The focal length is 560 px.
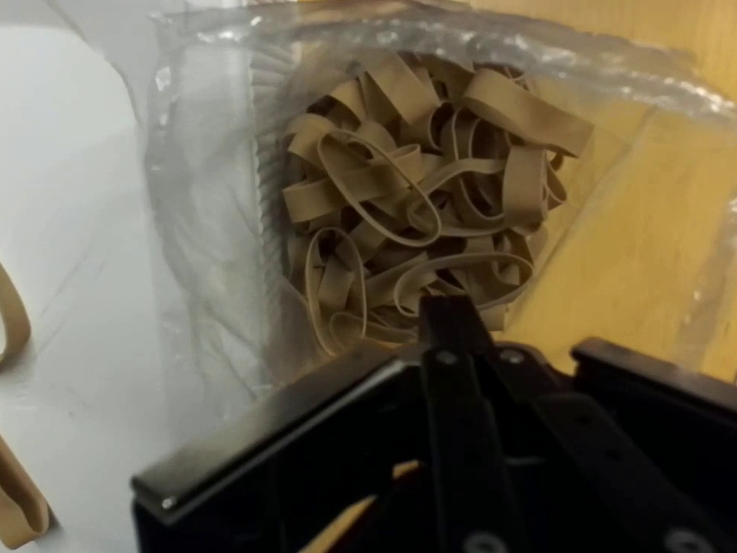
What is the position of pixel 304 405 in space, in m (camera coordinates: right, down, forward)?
(-0.012, 0.025, 0.108)

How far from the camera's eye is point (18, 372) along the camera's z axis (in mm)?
226

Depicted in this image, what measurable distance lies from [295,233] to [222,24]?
8.1 cm

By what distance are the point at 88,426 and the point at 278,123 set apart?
14.9 cm

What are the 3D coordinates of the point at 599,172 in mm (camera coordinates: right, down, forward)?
(146, -66, 360)

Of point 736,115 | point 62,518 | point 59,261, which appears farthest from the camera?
point 736,115

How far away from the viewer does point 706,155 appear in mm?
363

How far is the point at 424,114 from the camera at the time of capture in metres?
0.207

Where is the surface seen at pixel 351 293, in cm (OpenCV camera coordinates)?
(-0.7, 0.7, 22.7)

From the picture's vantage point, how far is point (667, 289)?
386mm

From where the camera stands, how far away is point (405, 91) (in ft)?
0.677

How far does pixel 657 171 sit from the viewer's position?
363mm

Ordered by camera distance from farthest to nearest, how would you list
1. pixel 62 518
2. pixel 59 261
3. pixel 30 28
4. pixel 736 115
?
1. pixel 736 115
2. pixel 62 518
3. pixel 59 261
4. pixel 30 28

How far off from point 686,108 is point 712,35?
0.144ft

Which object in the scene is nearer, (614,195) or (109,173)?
(109,173)

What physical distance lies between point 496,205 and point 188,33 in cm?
12.6

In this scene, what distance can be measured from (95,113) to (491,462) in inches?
7.37

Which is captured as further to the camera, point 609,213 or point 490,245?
point 609,213

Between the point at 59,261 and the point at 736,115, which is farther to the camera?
the point at 736,115

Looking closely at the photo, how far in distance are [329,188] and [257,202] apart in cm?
2.8

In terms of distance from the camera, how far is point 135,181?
20.8cm

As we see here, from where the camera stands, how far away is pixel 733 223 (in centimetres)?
37.3

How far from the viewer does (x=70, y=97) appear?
200mm
